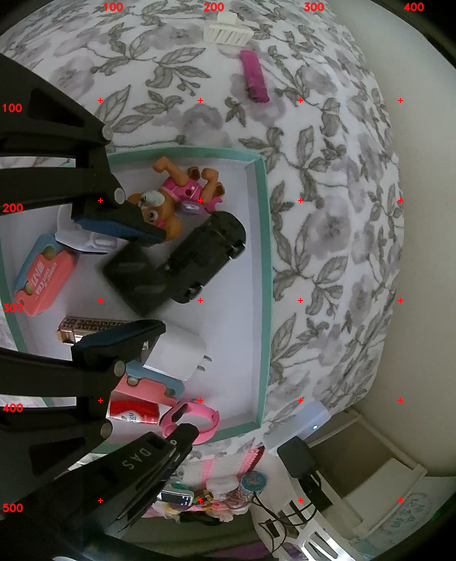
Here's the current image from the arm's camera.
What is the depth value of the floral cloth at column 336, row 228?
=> 21.5 cm
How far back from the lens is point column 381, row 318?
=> 28.8 cm
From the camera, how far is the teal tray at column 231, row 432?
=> 21.7 cm
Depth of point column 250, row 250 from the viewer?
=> 19.1 cm
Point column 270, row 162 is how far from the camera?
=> 18.1 cm
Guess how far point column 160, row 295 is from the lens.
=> 15.5 cm
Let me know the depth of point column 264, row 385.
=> 20.4 cm
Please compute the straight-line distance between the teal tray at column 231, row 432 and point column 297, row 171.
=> 30.8 cm
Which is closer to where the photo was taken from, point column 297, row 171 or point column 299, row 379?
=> Point column 297, row 171
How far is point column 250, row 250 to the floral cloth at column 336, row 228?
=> 11.6 cm
